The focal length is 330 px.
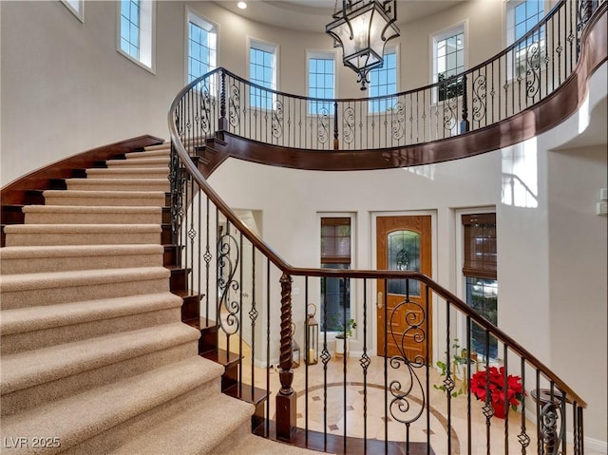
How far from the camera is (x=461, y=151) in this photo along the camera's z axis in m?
4.38

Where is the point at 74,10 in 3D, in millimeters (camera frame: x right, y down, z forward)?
(-2496, -2356, 3566)

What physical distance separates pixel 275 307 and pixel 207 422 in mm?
3510

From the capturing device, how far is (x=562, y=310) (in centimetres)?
301

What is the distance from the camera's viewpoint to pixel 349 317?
216 inches

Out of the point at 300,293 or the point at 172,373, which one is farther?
the point at 300,293

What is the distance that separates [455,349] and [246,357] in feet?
10.2

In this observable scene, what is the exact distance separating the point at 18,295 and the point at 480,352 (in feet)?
16.0

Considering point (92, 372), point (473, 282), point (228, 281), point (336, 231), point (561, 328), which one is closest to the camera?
point (92, 372)

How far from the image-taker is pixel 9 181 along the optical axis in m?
2.79

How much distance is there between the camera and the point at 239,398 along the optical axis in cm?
184

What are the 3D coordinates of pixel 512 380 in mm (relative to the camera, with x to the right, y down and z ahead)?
(2193, 1608, 3447)

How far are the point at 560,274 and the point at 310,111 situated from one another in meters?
5.06

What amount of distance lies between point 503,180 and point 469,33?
3.21 meters

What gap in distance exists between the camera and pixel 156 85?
494 cm

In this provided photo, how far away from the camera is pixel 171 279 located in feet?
7.50

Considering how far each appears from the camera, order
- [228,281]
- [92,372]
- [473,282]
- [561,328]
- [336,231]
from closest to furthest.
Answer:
[92,372] < [228,281] < [561,328] < [473,282] < [336,231]

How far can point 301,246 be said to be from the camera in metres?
5.26

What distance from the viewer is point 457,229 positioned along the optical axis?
4.65m

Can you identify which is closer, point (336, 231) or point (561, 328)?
point (561, 328)

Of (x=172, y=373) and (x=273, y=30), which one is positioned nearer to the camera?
(x=172, y=373)

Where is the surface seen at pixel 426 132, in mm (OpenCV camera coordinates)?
(2224, -1731, 5973)

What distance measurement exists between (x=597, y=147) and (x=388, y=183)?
446 centimetres
